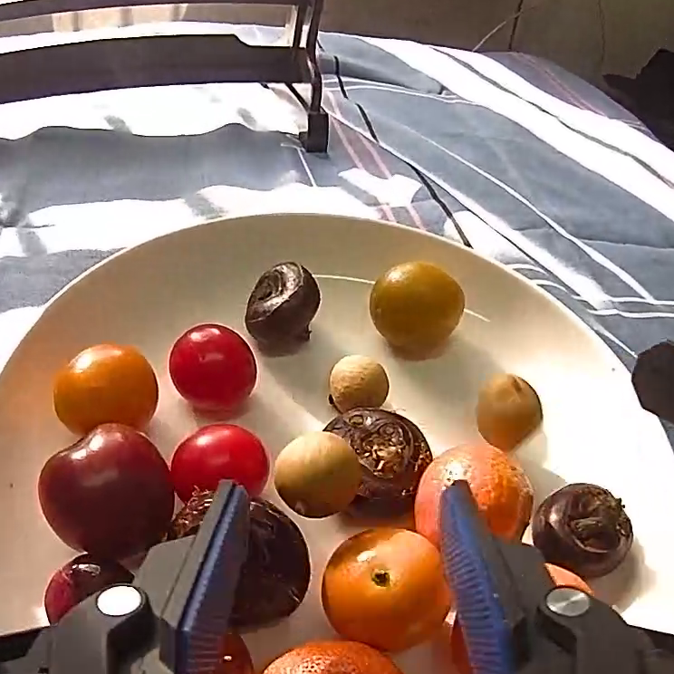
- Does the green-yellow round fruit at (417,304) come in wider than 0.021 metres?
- yes
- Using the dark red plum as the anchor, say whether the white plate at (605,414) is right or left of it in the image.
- right
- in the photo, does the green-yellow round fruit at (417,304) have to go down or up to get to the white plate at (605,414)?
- down
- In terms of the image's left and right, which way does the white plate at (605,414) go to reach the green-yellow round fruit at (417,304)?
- left
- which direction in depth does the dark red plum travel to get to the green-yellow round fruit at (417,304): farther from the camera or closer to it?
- farther
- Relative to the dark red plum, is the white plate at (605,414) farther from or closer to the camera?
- farther
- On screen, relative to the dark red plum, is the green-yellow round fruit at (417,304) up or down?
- up
